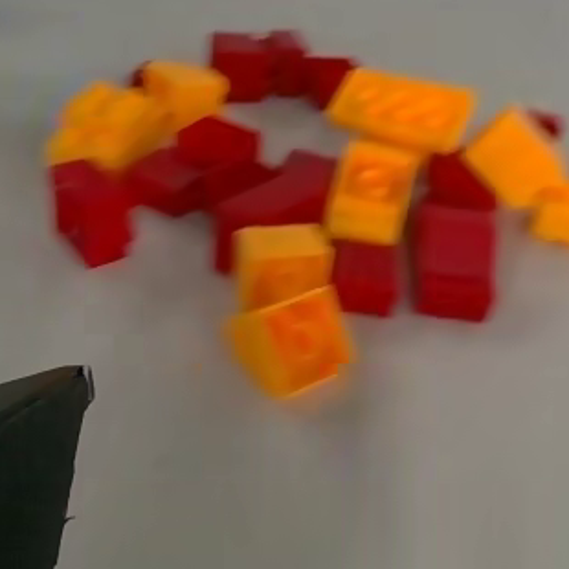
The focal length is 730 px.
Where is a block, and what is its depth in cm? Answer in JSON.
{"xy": [395, 109], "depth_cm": 34.4}
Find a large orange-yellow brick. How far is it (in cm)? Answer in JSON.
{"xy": [285, 261], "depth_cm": 26.5}
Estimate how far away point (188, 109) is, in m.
0.365
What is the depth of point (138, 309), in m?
0.279
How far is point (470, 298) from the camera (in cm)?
29.1
